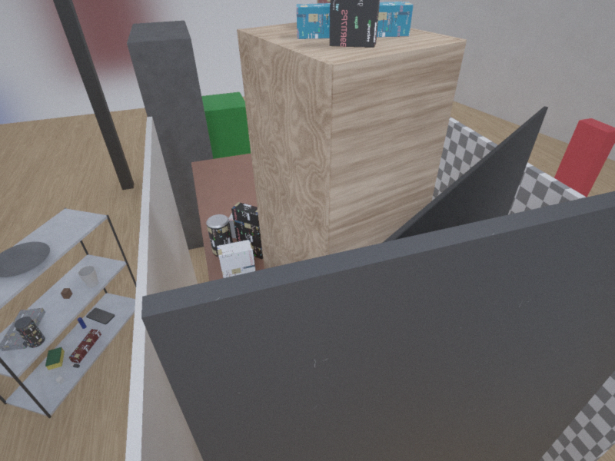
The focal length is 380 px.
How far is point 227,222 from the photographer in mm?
1107

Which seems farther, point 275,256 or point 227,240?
point 227,240

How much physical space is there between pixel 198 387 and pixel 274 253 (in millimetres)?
653

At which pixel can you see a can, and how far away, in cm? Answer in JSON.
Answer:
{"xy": [219, 232], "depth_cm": 110.1}

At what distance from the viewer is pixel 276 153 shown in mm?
737

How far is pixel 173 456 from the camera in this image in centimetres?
70.0

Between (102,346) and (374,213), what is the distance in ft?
6.149

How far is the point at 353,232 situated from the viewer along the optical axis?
27.52 inches

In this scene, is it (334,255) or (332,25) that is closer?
(334,255)

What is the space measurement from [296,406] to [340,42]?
19.91 inches

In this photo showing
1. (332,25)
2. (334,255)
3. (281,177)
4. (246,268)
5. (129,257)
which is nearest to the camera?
(334,255)

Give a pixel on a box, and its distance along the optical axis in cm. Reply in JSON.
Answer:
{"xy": [247, 227], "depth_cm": 109.8}

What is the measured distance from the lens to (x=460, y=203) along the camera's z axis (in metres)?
0.554

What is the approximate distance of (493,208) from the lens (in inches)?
29.15

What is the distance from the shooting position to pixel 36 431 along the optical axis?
5.440 feet

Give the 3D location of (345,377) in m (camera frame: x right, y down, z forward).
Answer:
(0.037, 0.144, 0.371)

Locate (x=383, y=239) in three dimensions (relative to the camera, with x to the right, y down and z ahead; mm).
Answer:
(154, 18, 763)

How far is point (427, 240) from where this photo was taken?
1.001ft

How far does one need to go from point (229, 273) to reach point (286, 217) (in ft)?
0.782
